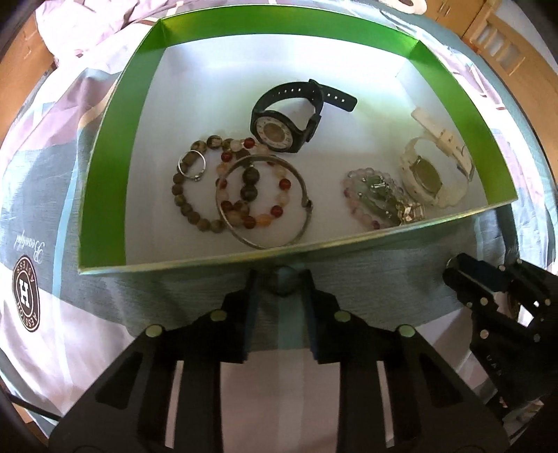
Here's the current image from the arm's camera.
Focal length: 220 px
How far is the white watch at [429, 167] away from the spot at pixel [334, 93]?
Answer:
About 0.104 metres, straight-line.
Give a pixel on the black watch, and its distance along the optical axis in m.
Answer:
[279, 128], 0.127 metres
Please tell me the depth of the spot at pixel [445, 231] as seen from the camera.
Answer:
About 0.150 metres.
Depth check: which is nearer the camera, the spot at pixel [171, 191] or the spot at pixel [370, 90]?
Answer:
The spot at pixel [171, 191], I think.
